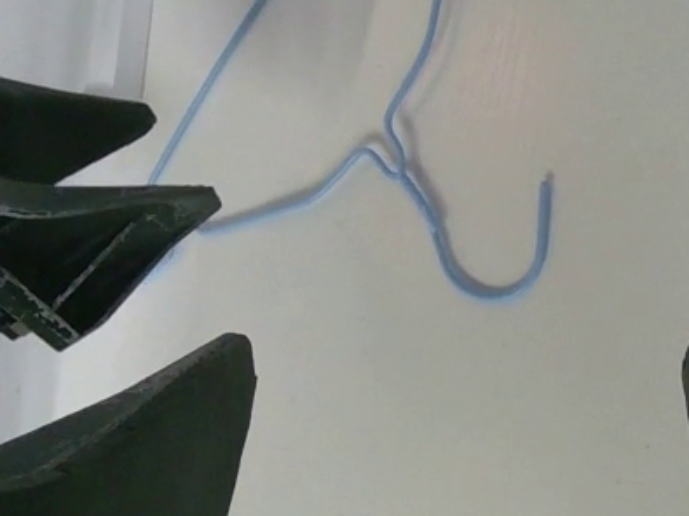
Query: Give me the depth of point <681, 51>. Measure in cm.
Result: The depth is 26.9 cm.
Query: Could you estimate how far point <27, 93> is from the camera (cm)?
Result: Looks like 33.8 cm.
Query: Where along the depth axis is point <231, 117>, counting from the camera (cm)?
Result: Around 43.7 cm.
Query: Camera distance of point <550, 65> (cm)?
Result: The depth is 30.6 cm.
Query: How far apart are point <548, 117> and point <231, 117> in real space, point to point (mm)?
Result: Just about 197 mm.
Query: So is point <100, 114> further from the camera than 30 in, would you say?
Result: no
